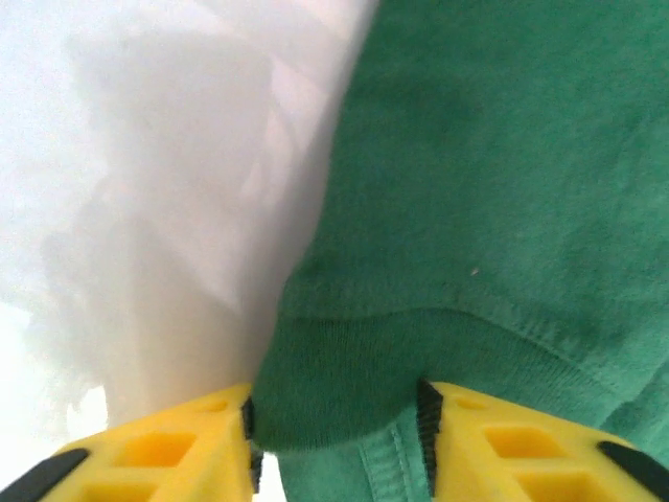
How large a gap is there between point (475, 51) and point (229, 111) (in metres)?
0.06

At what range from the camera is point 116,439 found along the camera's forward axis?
0.218 ft

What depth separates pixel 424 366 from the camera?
94 millimetres

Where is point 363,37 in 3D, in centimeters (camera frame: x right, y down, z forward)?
(0.6, -4.2, 8.0)

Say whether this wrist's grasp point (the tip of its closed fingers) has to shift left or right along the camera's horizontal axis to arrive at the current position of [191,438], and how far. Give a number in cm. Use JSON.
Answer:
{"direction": "left", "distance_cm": 2.6}

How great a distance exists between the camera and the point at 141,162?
0.238 ft

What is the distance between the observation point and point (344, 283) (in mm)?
91

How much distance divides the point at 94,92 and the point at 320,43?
4.1cm

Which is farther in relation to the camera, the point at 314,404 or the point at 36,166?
the point at 314,404

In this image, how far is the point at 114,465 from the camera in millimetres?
60

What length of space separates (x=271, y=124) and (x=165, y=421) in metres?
0.06

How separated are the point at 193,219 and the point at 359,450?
6.4 cm

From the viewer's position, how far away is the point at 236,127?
76 millimetres

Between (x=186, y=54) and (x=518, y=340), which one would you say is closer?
(x=186, y=54)

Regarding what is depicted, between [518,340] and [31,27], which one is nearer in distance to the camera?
[31,27]

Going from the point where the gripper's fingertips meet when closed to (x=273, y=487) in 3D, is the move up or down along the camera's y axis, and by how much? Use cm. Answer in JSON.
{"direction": "down", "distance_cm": 2.8}

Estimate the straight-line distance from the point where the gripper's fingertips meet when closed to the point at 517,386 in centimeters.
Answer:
4.1

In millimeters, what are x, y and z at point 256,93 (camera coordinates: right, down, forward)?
(-15, -29, 77)

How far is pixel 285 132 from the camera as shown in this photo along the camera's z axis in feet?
0.25

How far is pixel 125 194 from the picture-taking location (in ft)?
0.24

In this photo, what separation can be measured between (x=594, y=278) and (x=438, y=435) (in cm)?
7.6

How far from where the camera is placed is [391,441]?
0.309 ft

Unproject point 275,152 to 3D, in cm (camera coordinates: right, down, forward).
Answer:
(-1.1, -1.8, 7.7)

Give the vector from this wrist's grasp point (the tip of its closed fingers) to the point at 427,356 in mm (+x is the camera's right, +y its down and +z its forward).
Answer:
(19, -11, 0)

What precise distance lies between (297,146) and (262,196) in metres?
0.01
